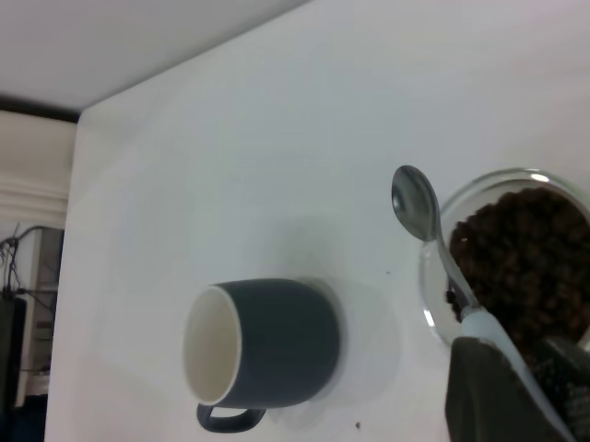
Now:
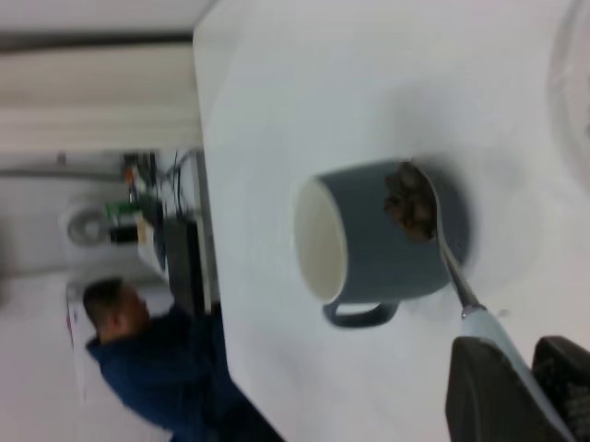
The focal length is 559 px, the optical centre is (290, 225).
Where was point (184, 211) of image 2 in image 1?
[14, 288]
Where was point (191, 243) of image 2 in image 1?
[15, 324]
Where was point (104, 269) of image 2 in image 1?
out of view
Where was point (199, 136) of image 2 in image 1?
[62, 216]
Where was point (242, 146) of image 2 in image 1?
[115, 236]
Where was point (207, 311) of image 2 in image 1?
[16, 403]
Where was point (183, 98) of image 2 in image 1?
[54, 176]
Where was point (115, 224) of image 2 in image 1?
out of view
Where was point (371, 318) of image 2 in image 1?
[238, 423]
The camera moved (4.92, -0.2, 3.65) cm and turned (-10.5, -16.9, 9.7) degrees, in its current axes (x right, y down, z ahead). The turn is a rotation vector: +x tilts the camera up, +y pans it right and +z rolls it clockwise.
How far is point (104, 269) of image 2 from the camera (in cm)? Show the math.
Same point in image 1: out of view, so can't triangulate
Depth by eye ~ 252.1 cm
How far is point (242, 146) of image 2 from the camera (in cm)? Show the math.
Same point in image 1: (115, 236)
Lens distortion: small
With the camera's turn undone = (115, 236) rotated by (10.5, 16.9, -9.7) degrees = (280, 149)
Shift in x = 280 - 242 = 38 px
Pixels from centre = 280 - 290 = -10 px
Depth = (focal length * move right - pixels from centre * move ahead) / shift = (559 * 4.92 - (-10) * 3.65) / 38 = (2750.28 - (-36.5)) / 38 = 2786.78 / 38 = 73.3 cm
